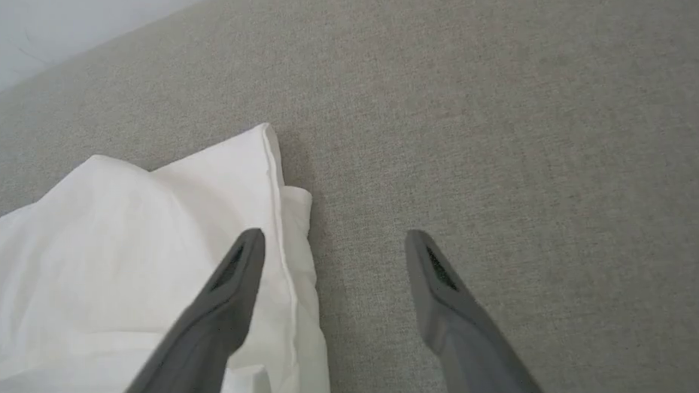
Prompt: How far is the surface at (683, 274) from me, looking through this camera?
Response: 16.2 cm

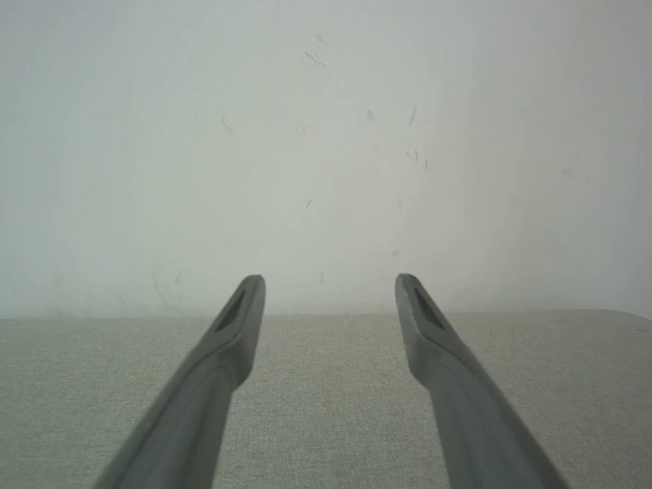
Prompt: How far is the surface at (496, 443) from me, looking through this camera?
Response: 5.3 cm

